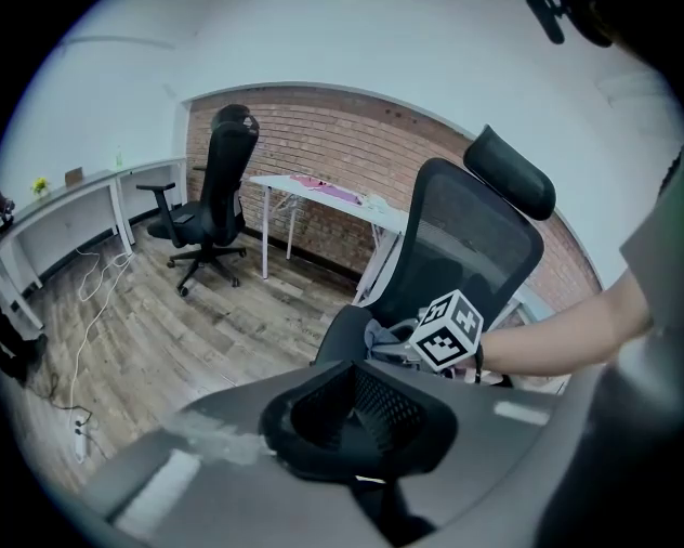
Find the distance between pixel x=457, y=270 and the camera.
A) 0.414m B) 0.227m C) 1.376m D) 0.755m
A) 0.414m

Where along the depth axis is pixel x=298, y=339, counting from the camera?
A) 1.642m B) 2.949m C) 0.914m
C) 0.914m

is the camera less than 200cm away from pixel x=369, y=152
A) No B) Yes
B) Yes

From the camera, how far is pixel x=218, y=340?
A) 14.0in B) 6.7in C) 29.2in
C) 29.2in

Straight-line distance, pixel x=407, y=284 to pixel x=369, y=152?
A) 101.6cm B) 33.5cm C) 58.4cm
A) 101.6cm

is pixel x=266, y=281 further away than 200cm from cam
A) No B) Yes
A) No

